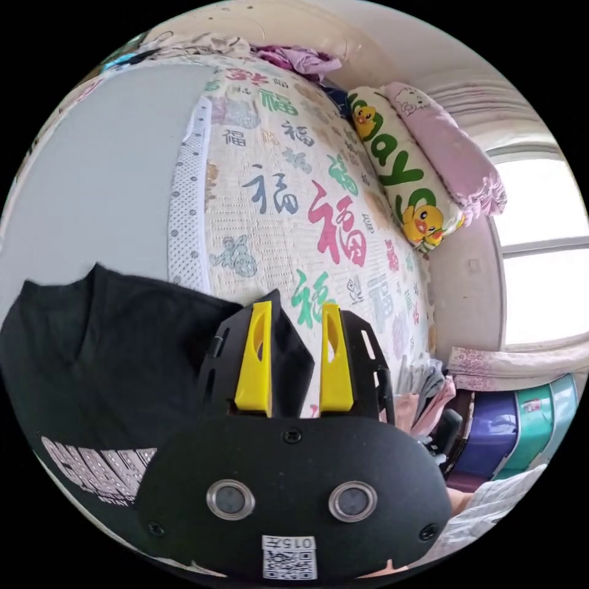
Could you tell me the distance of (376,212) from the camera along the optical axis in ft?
2.262

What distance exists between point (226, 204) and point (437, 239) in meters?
1.081

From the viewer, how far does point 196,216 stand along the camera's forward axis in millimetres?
258

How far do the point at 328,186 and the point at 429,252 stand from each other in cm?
131.7

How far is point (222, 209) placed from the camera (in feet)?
0.964

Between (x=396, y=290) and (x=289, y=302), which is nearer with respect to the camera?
(x=289, y=302)

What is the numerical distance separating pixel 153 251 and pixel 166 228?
4.5cm

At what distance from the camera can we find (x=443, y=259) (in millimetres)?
1157

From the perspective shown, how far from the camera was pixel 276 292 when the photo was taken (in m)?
0.341

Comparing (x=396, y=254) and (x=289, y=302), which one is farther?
(x=396, y=254)

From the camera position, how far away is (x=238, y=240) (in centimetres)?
31.2

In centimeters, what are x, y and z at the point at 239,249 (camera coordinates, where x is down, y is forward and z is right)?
(-9.9, 31.3, -11.0)

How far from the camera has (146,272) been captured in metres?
0.203

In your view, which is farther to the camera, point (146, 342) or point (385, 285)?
point (385, 285)

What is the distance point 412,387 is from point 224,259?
93.7 centimetres

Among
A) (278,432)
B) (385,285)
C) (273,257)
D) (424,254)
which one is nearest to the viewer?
(278,432)

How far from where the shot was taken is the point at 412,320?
2.806 ft

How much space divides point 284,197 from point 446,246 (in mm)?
1535

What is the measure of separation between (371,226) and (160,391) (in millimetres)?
813

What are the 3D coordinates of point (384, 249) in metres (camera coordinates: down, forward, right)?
(-0.225, 0.677, 0.382)

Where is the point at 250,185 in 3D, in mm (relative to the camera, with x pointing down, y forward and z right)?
(-261, 331, -106)

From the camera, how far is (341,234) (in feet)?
1.614

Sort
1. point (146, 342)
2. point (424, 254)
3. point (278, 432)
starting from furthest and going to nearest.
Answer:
point (424, 254)
point (146, 342)
point (278, 432)
